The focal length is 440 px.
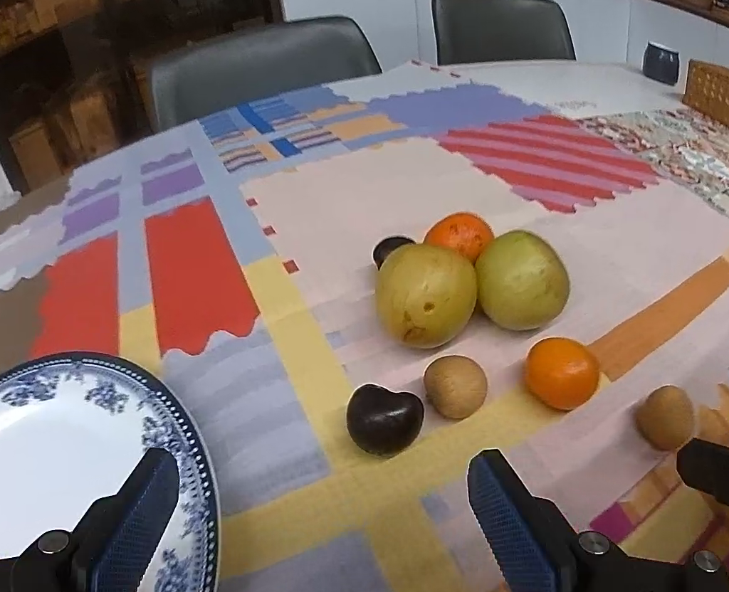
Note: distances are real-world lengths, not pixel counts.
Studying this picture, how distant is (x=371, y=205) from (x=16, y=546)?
0.310 meters

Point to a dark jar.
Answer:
[661, 62]

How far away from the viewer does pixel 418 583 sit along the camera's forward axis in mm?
131

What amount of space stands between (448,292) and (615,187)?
25.9 centimetres

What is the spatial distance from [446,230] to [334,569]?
16.9cm

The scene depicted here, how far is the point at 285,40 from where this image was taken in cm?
60.4

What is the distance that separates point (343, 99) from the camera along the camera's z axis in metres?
0.538

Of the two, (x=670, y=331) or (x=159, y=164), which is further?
(x=159, y=164)

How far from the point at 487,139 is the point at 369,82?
0.902 feet

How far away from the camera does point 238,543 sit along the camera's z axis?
0.144 m

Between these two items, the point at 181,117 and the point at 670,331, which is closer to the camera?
the point at 670,331

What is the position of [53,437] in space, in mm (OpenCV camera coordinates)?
(-159, 70, 175)

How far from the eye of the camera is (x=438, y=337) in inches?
7.68

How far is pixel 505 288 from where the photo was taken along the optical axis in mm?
195

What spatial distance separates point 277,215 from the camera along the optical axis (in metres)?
0.320

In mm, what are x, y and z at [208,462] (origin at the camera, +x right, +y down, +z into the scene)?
(-61, 66, 157)

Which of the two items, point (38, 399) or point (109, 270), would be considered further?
point (109, 270)

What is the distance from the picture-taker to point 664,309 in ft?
0.739
